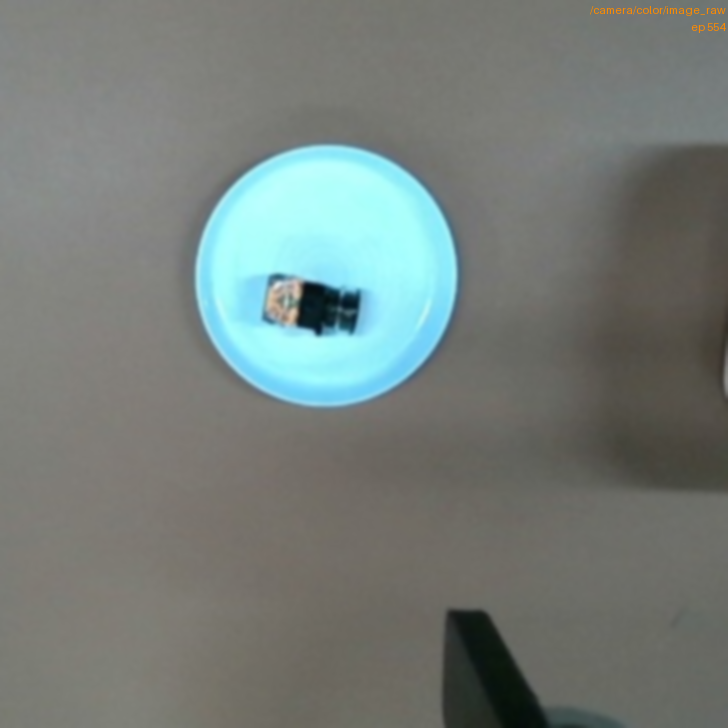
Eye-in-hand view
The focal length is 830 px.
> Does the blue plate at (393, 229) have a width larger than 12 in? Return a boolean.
false
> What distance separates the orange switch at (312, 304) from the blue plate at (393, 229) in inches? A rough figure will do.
3 in
